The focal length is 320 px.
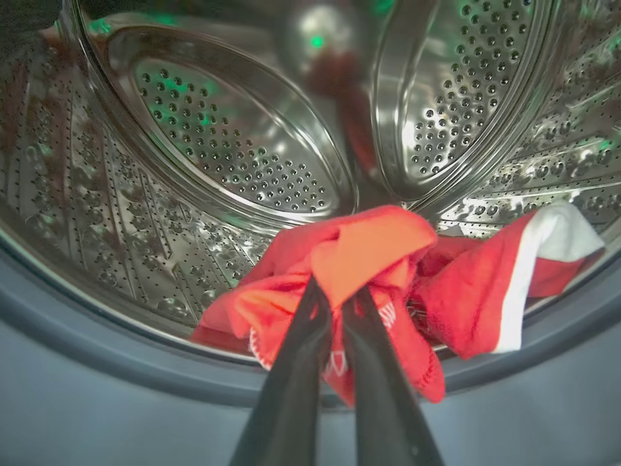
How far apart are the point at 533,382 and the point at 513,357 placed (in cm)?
1.6

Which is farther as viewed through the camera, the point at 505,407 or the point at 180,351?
the point at 180,351

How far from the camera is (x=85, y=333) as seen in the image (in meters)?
0.168

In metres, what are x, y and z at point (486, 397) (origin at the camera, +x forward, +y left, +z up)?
(0.153, -0.091, -0.086)

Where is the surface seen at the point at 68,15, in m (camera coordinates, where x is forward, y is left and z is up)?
(0.253, 0.198, 0.178)

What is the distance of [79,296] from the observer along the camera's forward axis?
0.178 m

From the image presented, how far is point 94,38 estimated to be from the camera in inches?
10.91

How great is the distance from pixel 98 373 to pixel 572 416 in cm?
22.2

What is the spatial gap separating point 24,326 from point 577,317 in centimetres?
25.7

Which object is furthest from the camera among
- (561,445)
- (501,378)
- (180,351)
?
(180,351)

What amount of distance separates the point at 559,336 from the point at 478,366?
0.044 m

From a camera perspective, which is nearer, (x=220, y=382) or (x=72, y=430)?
(x=72, y=430)

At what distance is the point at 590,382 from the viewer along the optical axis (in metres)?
0.122

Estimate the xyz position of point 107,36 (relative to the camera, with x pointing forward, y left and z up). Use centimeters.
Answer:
(28.4, 18.4, 17.8)

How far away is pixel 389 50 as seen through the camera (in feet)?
0.991

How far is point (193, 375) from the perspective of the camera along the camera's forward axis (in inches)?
7.52

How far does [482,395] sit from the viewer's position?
155 mm

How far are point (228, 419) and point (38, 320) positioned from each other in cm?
10.7

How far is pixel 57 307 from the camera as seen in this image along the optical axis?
0.535ft

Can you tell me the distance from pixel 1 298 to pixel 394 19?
351 mm

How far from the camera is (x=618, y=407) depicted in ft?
0.359

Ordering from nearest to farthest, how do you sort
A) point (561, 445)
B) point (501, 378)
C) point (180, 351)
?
point (561, 445), point (501, 378), point (180, 351)
